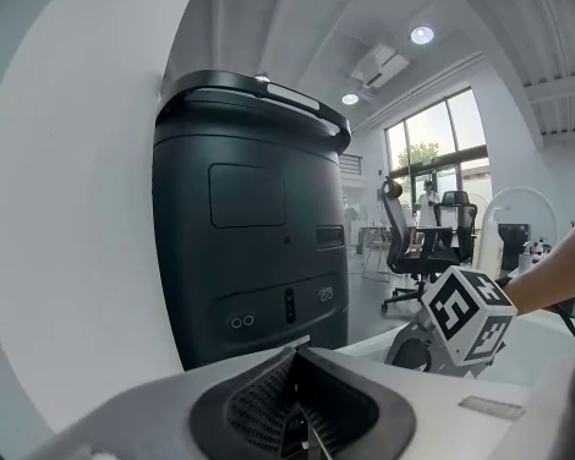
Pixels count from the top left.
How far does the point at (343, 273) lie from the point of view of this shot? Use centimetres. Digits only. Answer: 52.0
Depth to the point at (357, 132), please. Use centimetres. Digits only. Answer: 619.2
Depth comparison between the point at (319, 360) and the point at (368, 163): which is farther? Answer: point at (368, 163)
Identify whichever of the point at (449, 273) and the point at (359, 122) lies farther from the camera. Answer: point at (359, 122)
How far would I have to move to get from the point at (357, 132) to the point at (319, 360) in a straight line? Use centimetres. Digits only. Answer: 752.2
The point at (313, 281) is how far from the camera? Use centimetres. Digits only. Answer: 44.2
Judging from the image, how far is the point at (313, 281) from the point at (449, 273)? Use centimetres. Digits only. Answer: 31.7
